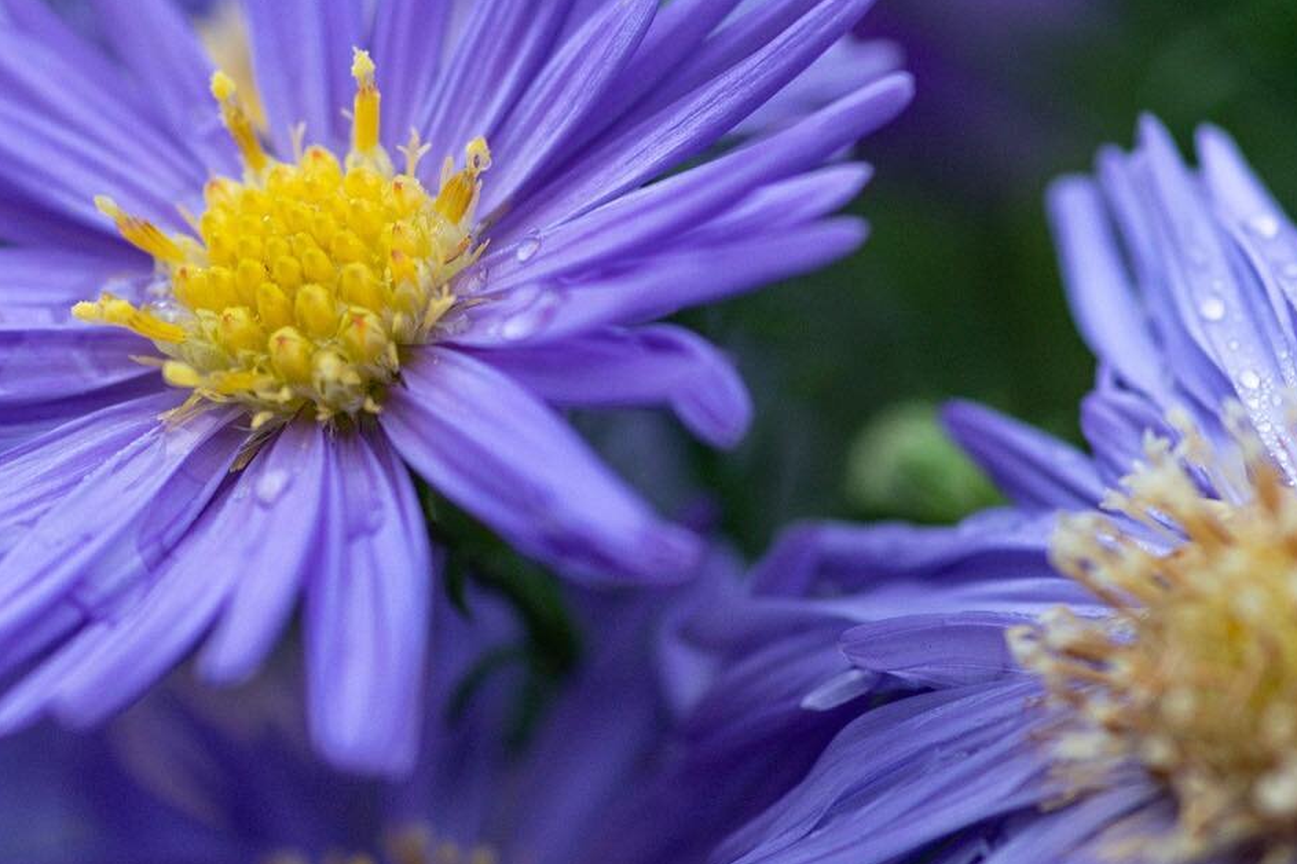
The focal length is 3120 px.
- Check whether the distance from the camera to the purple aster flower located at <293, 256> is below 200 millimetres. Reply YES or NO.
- YES.
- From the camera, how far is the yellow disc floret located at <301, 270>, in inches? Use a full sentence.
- The yellow disc floret located at <301, 270> sits 3.4 inches from the camera.
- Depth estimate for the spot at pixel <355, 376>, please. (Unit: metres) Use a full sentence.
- The spot at pixel <355, 376> lies at roughly 0.083 metres from the camera.
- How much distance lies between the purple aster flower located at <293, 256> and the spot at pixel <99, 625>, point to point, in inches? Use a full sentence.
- In the real scene, the purple aster flower located at <293, 256> and the spot at pixel <99, 625> are separated by 0.6 inches, point to point.
